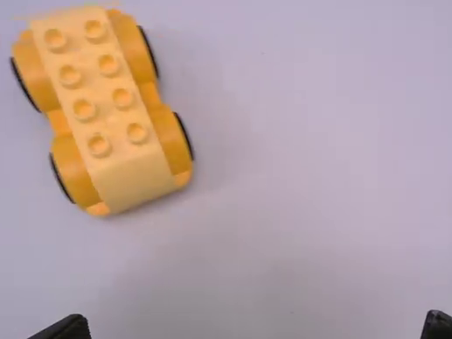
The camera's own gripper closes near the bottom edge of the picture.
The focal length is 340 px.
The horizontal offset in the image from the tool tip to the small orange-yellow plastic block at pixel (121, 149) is 0.055 metres left.
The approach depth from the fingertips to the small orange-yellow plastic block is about 0.066 metres.
